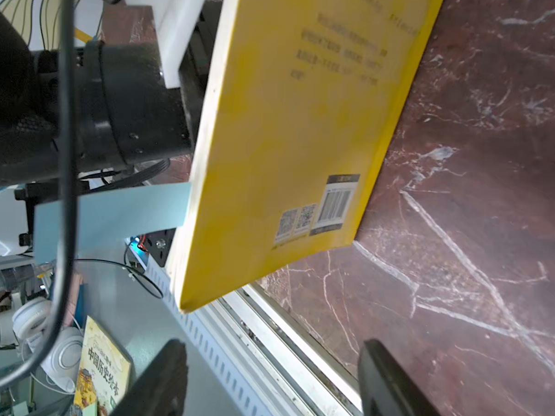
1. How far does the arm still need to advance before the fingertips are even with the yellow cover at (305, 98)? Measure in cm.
7.5cm
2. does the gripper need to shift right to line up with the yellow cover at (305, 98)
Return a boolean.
true
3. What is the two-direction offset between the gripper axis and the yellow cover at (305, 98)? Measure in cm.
1.4cm to the right, 5.6cm up
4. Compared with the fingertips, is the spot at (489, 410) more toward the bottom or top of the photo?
bottom
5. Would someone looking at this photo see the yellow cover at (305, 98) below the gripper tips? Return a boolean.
false
